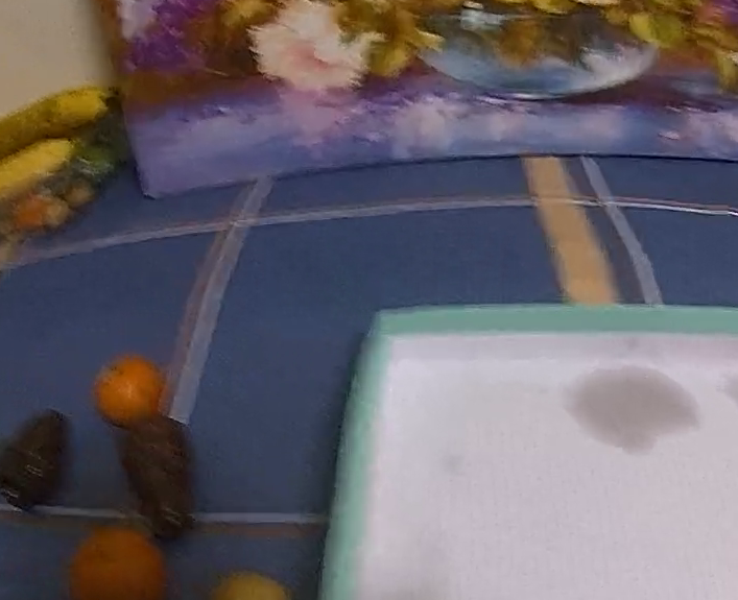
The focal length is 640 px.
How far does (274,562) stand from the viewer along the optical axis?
229 millimetres

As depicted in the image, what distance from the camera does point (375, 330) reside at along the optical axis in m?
0.279

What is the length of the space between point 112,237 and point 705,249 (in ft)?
1.322

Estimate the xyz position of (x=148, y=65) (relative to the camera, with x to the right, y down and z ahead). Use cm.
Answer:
(-16.3, -18.7, 44.8)

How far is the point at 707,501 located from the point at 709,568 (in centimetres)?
3.0

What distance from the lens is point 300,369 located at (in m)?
0.309

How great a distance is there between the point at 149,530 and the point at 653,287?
10.81 inches

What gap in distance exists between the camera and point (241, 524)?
0.245m

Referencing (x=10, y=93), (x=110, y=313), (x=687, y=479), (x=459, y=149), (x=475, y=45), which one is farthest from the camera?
(x=10, y=93)

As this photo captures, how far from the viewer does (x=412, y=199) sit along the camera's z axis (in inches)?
16.49

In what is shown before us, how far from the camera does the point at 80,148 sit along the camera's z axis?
493 mm

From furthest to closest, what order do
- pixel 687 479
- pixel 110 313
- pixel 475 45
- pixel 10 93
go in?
pixel 10 93, pixel 475 45, pixel 110 313, pixel 687 479

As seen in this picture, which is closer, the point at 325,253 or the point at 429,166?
the point at 325,253

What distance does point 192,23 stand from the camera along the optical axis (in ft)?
1.418

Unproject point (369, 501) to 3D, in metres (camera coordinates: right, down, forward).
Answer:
(0.000, 0.077, 0.236)

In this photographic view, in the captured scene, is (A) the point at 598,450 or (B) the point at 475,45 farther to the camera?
(B) the point at 475,45

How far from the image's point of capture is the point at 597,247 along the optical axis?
34.7 cm

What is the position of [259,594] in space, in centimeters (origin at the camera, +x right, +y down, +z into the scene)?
(-3.8, 10.0, 20.1)

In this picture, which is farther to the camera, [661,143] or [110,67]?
[110,67]

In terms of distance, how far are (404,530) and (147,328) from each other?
0.202 metres

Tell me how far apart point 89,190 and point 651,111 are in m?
0.452

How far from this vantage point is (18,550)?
0.812 feet

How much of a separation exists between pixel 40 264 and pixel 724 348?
457 millimetres
